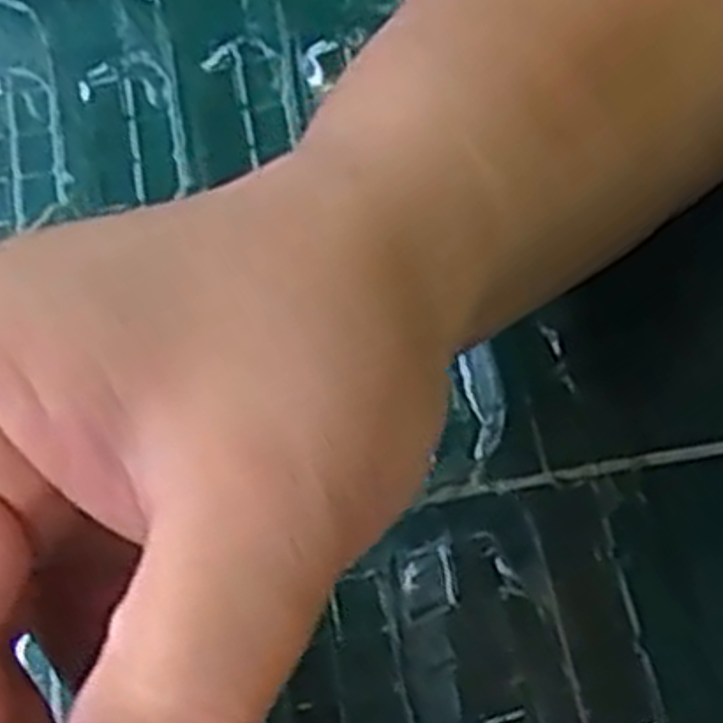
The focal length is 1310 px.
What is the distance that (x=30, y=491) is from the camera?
0.19 meters

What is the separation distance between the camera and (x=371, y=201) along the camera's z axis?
21.0cm

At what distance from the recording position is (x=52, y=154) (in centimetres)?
35.7

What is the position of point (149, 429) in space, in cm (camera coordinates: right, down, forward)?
(-2.9, 1.0, 18.3)

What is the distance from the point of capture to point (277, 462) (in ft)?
0.59

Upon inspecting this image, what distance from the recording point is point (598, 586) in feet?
1.00

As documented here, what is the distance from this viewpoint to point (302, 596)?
18.1cm

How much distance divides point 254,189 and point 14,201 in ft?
0.51

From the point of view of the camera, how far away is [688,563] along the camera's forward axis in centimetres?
30.7

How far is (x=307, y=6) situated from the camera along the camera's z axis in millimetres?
361

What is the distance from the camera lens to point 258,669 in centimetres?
17.7

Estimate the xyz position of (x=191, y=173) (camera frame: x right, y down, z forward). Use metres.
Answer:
(-0.044, -0.048, 0.351)

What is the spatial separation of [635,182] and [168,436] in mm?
131

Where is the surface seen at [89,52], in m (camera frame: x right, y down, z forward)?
(-0.074, -0.083, 0.372)
